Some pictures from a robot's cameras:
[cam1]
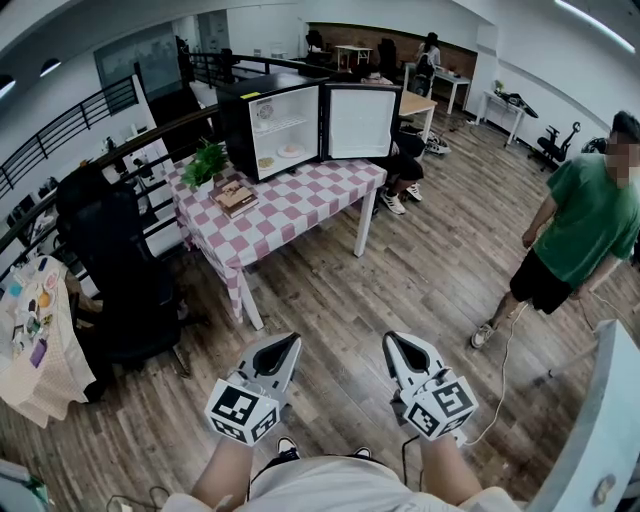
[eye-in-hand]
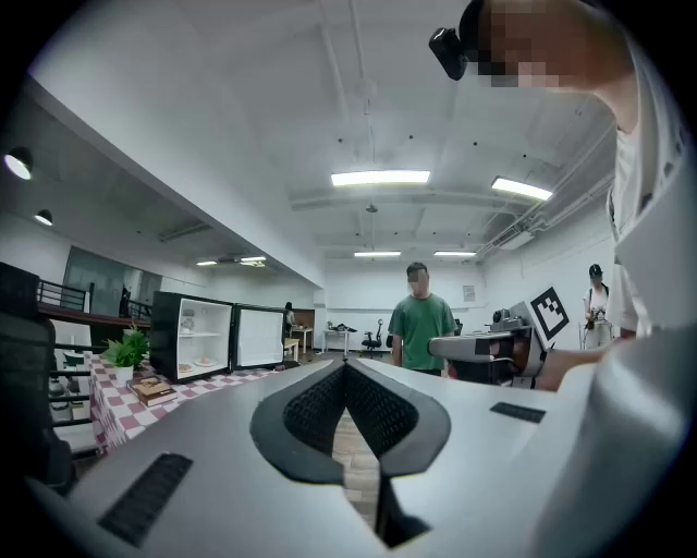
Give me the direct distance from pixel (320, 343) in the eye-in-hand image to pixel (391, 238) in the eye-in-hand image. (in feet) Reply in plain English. Straight line: 13.0 feet.
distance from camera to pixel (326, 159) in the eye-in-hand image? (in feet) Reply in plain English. The camera is 7.7 feet from pixel (326, 159) in the eye-in-hand image.
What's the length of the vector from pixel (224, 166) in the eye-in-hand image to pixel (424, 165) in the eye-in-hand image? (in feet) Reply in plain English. Somewhere around 9.8 feet.
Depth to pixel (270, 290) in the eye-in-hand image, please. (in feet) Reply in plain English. Approximately 17.7 feet.
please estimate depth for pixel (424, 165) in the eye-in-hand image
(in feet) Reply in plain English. 7.5 feet from the camera.
